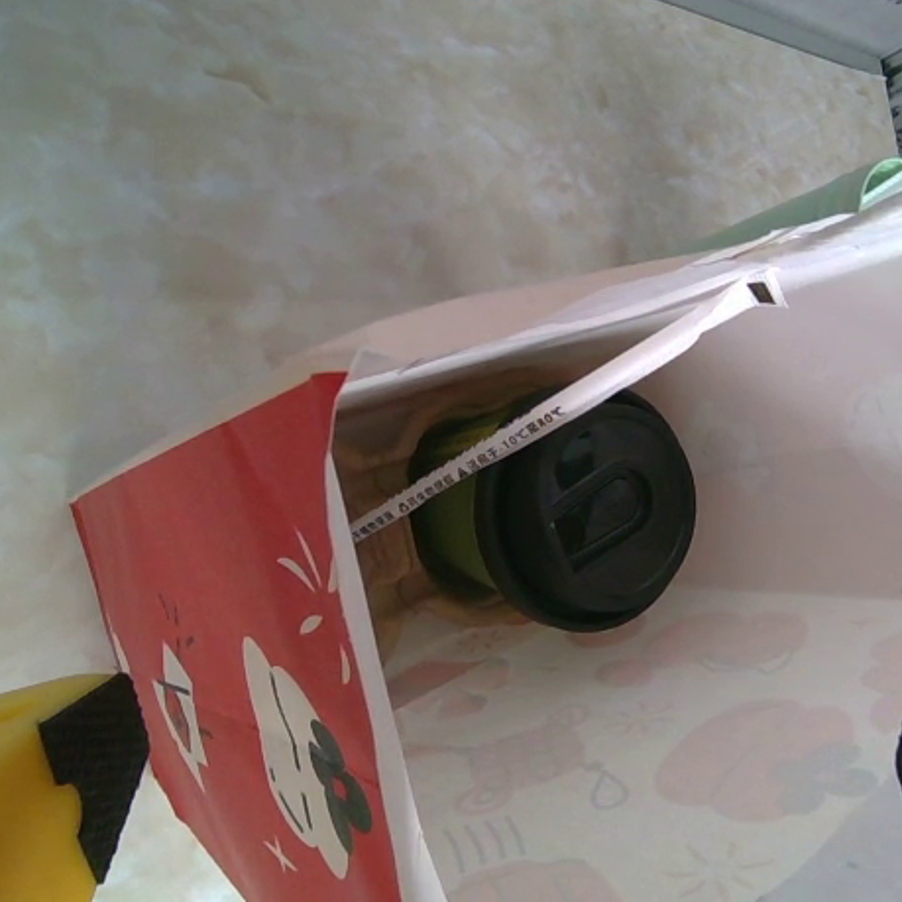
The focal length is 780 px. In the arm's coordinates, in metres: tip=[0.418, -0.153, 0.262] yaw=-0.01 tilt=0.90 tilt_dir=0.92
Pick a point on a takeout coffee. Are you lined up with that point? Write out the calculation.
Takeout coffee: at (568, 513)
Going straight down, the gripper lands at: (126, 644)
Error right in the picture ~ 0.106 m
Error up in the picture ~ 0.045 m
Picture right, in the arm's axes = (cos(yaw), sin(yaw)) = (cos(-0.01), sin(-0.01)) = (1.000, -0.010)
Picture up, in the arm's axes = (-sin(yaw), cos(yaw)) = (0.010, 1.000)
Move = error right * picture right + error up * picture up = 0.106 * (1.000, -0.010) + 0.045 * (0.010, 1.000) = (0.106, 0.044) m
New position = tip + move = (0.418, -0.153) + (0.106, 0.044) = (0.524, -0.109) m
Length of the move = sqrt(0.106**2 + 0.044**2) = 0.115 m
Lined up (within 0.02 m)? 0.115 >= 0.02, so no
